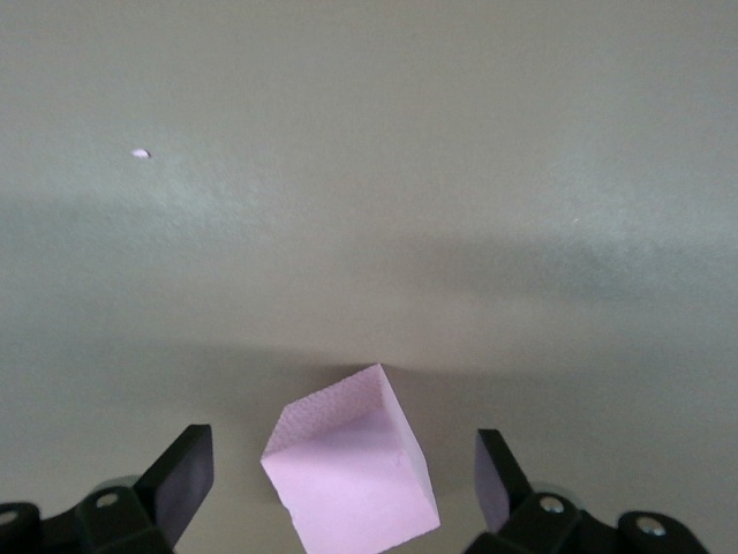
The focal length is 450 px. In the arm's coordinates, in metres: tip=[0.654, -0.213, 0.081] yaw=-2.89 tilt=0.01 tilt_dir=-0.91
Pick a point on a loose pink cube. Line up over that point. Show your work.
Loose pink cube: pixel (352, 463)
Going straight down, the gripper lands at: (348, 423)
Offset right in the picture ≈ 0.002 m
Offset up in the picture ≈ -0.018 m
Picture right, in the arm's axes = (cos(yaw), sin(yaw)) = (cos(-2.89), sin(-2.89)) = (-0.969, -0.249)
Picture up, in the arm's axes = (-sin(yaw), cos(yaw)) = (0.249, -0.969)
Move = offset right × picture right + offset up × picture up = 0.002 × (-0.969, -0.249) + (-0.018) × (0.249, -0.969) = (-0.006, 0.017) m
Goal = tip + move = (0.654, -0.213) + (-0.006, 0.017) = (0.648, -0.196) m
Length of the move = √((-0.006)² + 0.017²) = 0.018 m
Already lined up (within 0.02 m)? 0.018 < 0.02, so yes
